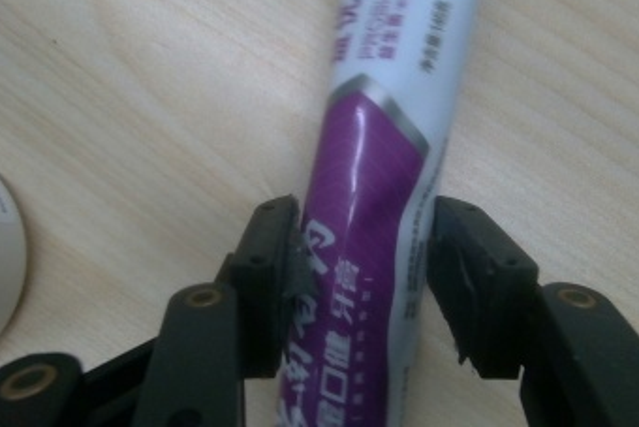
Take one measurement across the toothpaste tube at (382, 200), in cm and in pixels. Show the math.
Physical size ≈ 2.6 cm
Opposite edges: (311, 188), (431, 209)
Size in pixels = √((431 - 311)² + (209 - 188)²) = 122 px
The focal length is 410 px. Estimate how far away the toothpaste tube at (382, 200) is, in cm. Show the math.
Depth = focal length · physical size / size in pixels = 410 · 2.6 / 122 = 8.7 cm
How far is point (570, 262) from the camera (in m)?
0.12
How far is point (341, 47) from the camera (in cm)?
8.6
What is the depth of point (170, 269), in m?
0.12
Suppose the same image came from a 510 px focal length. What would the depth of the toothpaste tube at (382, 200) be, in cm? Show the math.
Depth = focal length · physical size / size in pixels = 510 · 2.6 / 122 = 10.9 cm
